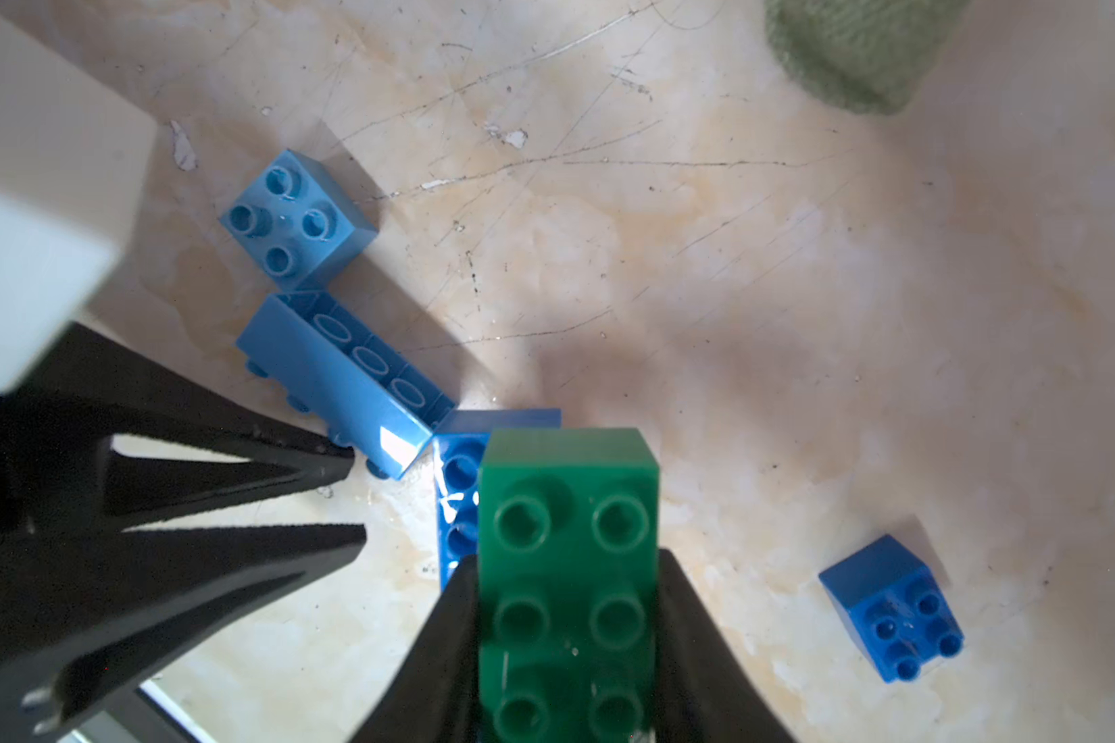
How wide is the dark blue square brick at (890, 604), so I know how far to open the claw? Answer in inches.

around 1.3 inches

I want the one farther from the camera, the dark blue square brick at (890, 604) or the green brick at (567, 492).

the dark blue square brick

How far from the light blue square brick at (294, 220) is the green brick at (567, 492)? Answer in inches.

around 5.0 inches

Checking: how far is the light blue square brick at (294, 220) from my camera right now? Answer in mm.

around 148 millimetres

